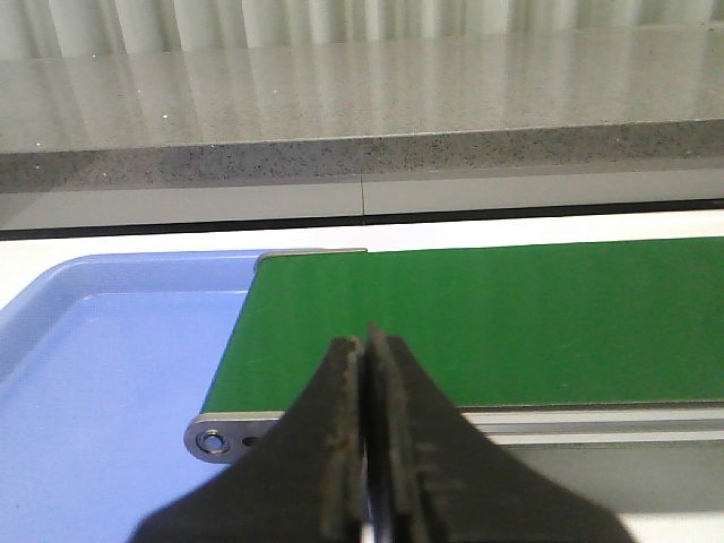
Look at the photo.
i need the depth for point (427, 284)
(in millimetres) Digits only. 349
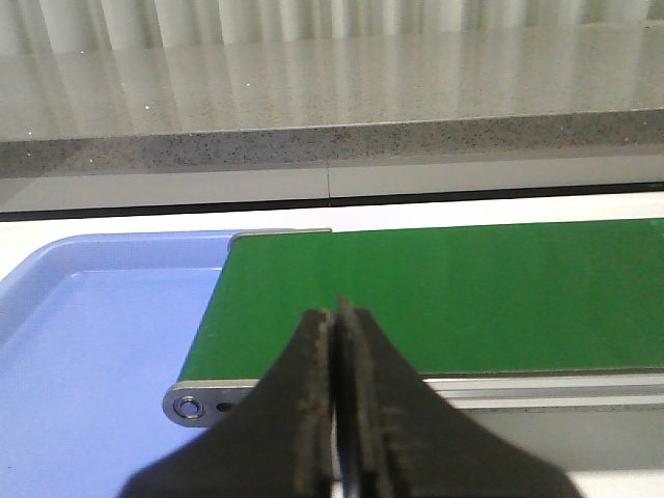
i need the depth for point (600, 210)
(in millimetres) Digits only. 516
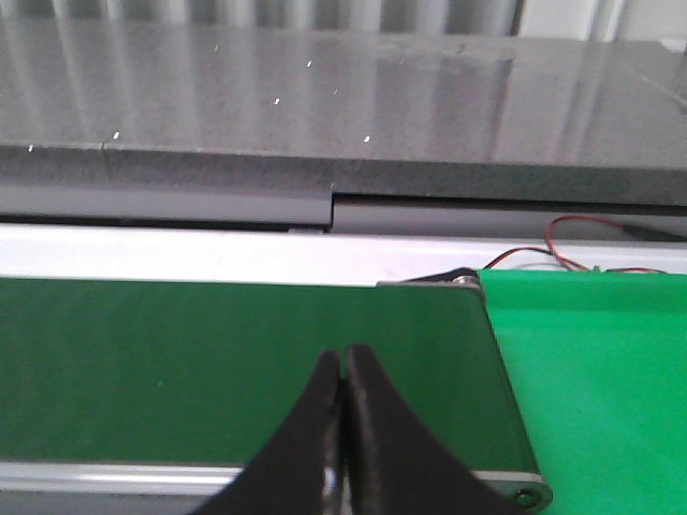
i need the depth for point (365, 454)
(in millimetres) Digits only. 75
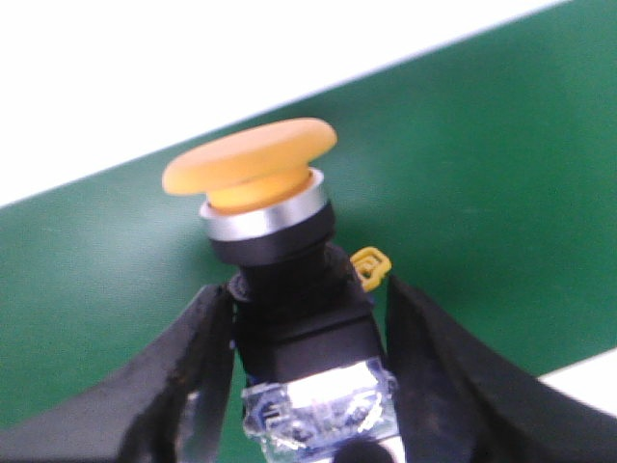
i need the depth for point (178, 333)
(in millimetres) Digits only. 95
